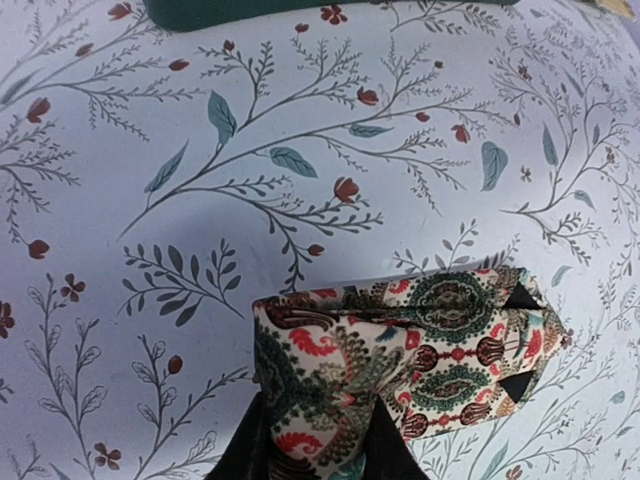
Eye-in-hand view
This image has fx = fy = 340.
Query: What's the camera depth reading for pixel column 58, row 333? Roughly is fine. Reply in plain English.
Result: Roughly 11 centimetres.
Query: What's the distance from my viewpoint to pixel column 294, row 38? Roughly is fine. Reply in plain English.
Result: Approximately 16 centimetres.
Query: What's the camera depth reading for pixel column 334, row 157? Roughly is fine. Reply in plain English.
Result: 15 centimetres, roughly.
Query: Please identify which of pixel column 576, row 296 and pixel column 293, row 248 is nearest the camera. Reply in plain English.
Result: Closer: pixel column 293, row 248
